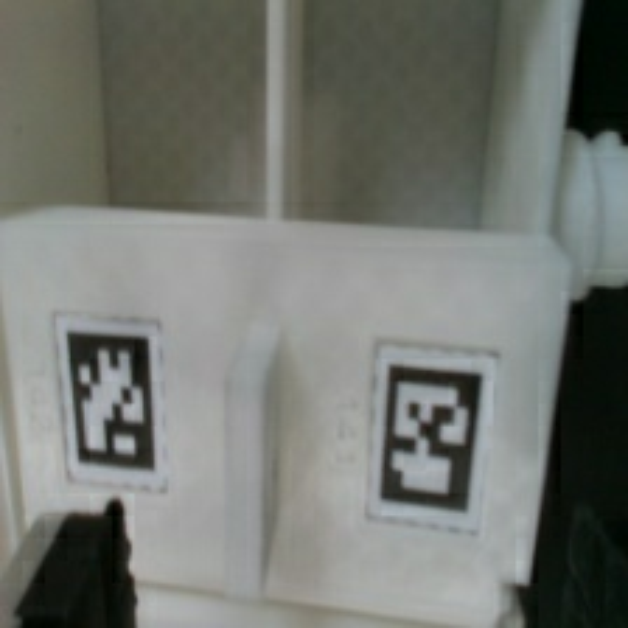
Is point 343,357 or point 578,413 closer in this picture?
point 343,357

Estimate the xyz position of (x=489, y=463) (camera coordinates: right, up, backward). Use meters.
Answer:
(0.038, -0.019, -0.099)

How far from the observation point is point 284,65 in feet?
0.343

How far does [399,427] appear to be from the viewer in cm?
10.0

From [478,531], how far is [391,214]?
6.5cm

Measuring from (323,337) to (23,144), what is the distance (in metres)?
0.085

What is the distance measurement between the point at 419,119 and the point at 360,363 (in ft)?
0.205

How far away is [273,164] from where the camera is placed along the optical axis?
4.11 inches

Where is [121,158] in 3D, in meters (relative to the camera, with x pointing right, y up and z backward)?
(-0.066, 0.029, -0.150)

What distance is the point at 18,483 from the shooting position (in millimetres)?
113

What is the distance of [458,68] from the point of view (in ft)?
0.445

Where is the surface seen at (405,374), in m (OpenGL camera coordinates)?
(0.019, -0.008, -0.097)

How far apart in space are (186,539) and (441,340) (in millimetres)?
68

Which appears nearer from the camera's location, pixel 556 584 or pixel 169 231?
pixel 169 231

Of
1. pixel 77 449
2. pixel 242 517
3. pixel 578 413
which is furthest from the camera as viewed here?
pixel 578 413

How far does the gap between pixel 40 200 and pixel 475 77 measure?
0.415 ft

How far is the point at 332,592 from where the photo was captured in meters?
0.109

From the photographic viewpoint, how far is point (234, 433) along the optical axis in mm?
84

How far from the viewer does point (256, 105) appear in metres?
0.143

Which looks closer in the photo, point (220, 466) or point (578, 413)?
point (220, 466)

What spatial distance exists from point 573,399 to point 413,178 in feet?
0.234

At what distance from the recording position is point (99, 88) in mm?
145

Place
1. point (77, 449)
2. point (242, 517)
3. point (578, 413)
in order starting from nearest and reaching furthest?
point (242, 517) < point (77, 449) < point (578, 413)
